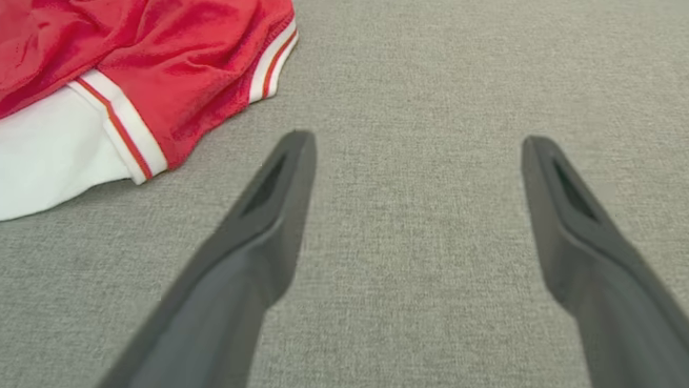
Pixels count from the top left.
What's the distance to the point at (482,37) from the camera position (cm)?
34.4 centimeters.
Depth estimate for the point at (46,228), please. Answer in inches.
9.5 inches.
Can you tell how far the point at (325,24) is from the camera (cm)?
35.7 centimeters.
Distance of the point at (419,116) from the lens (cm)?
Roughly 28.3 centimeters.
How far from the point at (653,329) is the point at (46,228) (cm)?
24.5 centimeters
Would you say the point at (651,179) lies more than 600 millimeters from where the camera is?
nope
